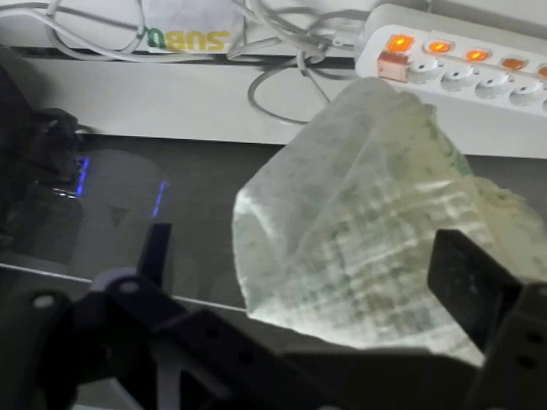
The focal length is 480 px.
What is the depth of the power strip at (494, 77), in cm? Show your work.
True size: about 8.6 cm
Edge pixels: (488, 105), (505, 30)
Size in the image = sqrt((505 - 488)^2 + (105 - 30)^2) = 77 px
Distance from the camera = focal length * true size / size in the image = 480 * 8.6 / 77 = 53.6 cm
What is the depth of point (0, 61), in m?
0.67
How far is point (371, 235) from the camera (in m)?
0.21
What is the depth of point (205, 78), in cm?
64.4
